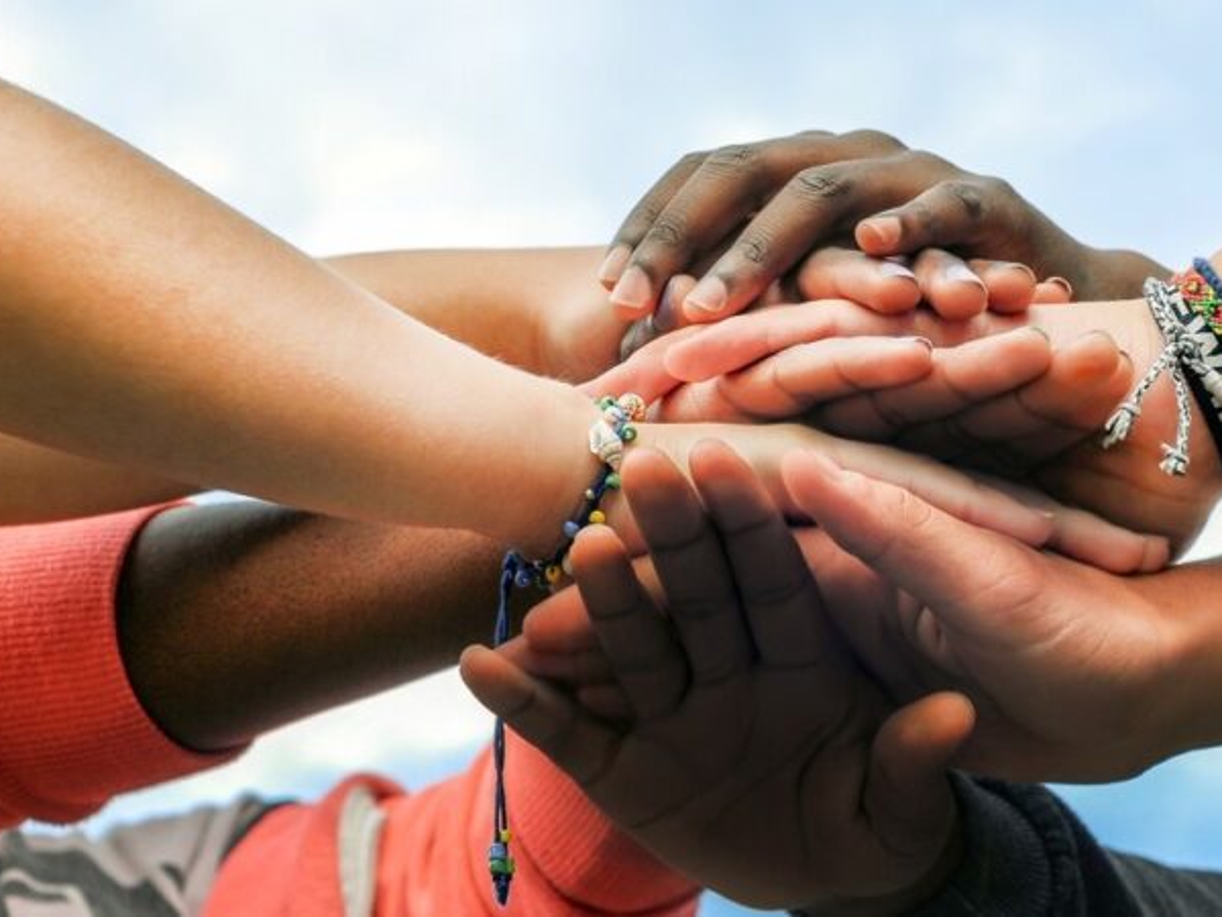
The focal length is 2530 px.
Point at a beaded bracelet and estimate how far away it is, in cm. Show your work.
Position in the image: (550, 577)
Edges: (497, 903), (612, 398)
Apparent size = sqrt((612 - 497)**2 + (903 - 398)**2) = 518 px
Physical size ~ 14.5 cm
Depth = focal length * physical size / apparent size = 2530 * 14.5 / 518 = 70.8 cm
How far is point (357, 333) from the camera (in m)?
0.66
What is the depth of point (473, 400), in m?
0.67
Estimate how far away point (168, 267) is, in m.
0.63
